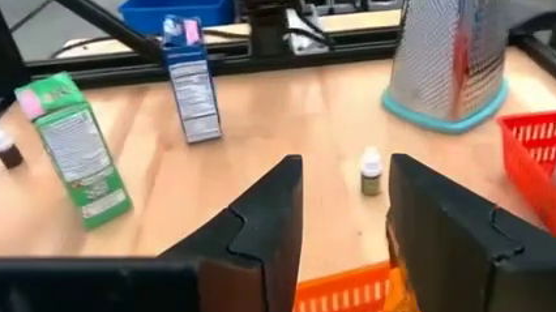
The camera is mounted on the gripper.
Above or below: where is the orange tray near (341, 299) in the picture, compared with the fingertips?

Below.

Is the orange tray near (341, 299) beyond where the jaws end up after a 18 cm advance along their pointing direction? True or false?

False.

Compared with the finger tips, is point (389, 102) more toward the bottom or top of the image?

Top.

